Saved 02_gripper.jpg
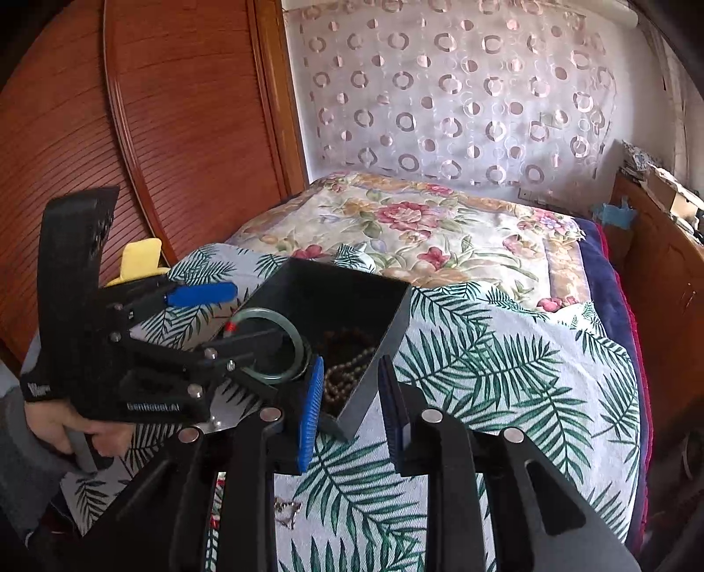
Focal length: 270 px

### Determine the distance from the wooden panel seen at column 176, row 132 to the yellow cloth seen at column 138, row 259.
53.2 centimeters

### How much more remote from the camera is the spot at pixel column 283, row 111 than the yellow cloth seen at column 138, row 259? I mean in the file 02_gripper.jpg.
118.4 centimeters

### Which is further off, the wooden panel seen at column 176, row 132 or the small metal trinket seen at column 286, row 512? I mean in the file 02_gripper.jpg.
The wooden panel

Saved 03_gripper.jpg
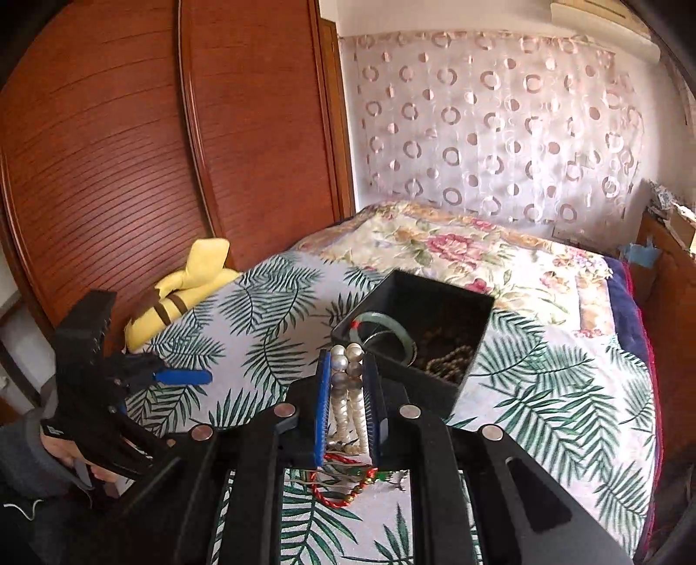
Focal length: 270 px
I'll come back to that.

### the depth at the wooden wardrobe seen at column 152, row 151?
60.2 centimeters

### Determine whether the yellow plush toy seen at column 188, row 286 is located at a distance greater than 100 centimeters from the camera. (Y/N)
N

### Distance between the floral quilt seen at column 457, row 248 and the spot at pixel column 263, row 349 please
97.1 centimeters

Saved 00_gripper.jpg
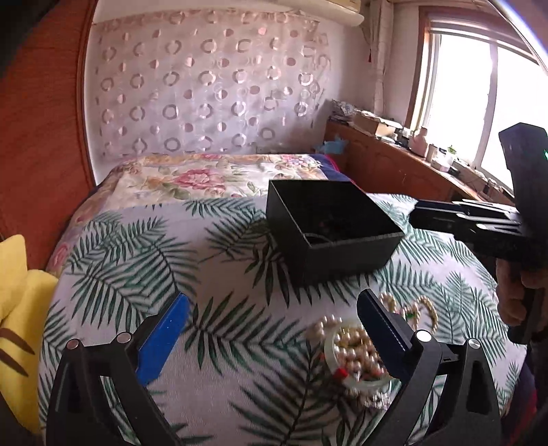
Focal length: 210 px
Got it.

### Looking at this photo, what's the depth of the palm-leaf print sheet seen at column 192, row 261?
21.7 centimeters

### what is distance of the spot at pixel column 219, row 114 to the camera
167.6 centimeters

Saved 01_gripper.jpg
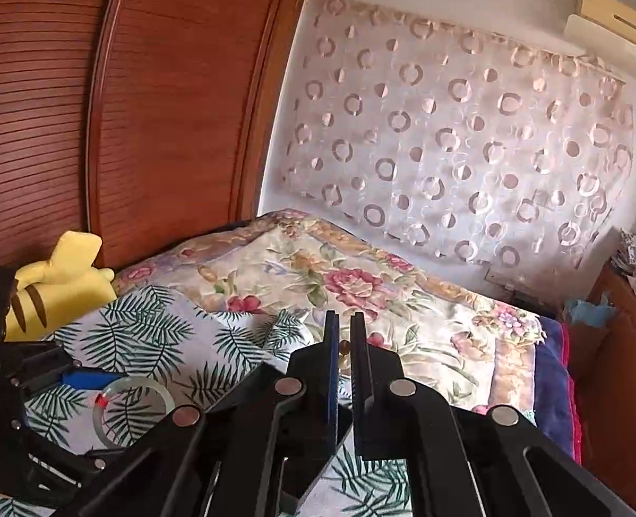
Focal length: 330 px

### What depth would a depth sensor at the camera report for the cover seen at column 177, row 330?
45.8 centimeters

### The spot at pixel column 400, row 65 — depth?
173.8 centimeters

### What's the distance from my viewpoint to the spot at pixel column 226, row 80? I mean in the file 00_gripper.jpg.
148.6 centimeters

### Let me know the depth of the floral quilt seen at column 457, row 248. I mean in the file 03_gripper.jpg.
105.8 centimeters

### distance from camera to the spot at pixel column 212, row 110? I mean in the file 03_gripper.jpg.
68.7 centimeters

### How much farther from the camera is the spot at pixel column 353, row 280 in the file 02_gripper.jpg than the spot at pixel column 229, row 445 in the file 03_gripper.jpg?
17.4 centimeters

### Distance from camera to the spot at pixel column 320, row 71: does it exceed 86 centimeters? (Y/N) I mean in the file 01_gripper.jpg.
Y

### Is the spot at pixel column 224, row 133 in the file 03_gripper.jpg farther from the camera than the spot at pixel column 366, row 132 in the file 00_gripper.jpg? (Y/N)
N

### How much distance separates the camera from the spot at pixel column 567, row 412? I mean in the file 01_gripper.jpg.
71.4 centimeters

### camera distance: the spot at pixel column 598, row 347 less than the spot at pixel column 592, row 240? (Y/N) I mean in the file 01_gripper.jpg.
Y

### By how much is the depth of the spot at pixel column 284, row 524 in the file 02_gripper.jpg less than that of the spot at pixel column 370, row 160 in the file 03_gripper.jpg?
197.1 centimeters

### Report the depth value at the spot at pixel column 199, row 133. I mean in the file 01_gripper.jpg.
108.9 centimeters

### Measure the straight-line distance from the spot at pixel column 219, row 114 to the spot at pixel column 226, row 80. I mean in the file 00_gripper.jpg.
33.8 centimeters

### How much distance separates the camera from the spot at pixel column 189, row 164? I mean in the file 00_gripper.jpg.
113.9 centimeters

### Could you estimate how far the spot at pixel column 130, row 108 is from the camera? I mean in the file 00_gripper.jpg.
132.3 centimeters

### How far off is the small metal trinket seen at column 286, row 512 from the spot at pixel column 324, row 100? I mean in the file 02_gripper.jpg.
231.5 centimeters

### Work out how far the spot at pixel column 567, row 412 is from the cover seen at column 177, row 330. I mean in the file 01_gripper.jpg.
108.2 centimeters

